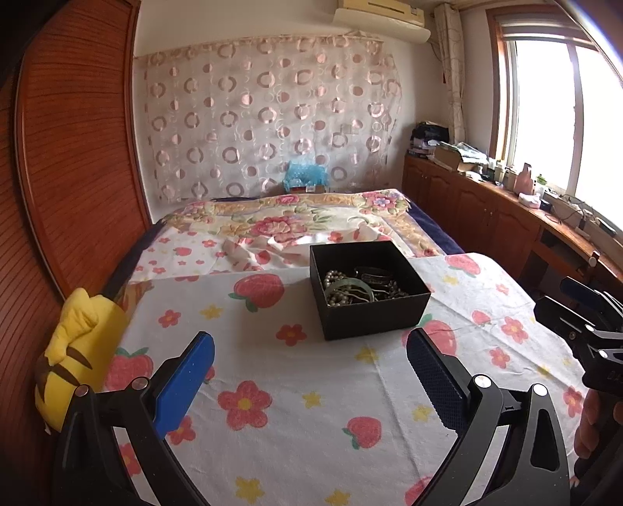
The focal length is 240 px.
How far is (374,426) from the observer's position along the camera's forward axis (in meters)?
0.181

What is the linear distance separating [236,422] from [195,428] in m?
0.044

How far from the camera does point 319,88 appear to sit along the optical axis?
5.156ft

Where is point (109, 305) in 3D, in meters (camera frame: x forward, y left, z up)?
(0.429, 0.495, -0.099)

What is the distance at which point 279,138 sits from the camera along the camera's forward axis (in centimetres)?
178.6

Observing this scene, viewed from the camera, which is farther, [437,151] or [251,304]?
[437,151]

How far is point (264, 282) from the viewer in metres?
0.356

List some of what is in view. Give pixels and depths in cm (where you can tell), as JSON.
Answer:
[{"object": "jewelry", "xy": [360, 286], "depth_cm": 30.7}, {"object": "floral blanket", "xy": [296, 218], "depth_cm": 120.1}, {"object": "yellow plush toy", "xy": [78, 350]}, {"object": "black open-top box", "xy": [370, 311], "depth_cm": 24.8}]

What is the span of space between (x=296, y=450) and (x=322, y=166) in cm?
208.9

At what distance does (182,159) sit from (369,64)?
1.791 m

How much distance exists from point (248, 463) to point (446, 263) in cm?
43.2

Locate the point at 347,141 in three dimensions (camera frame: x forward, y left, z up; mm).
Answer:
(1863, -314, 1064)

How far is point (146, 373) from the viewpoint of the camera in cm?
21.0

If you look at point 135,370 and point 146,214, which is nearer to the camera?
point 135,370

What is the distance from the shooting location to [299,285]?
0.350 meters

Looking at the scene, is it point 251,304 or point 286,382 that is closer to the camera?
point 286,382

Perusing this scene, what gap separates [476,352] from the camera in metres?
0.236

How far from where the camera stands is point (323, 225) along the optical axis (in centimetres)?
112.4
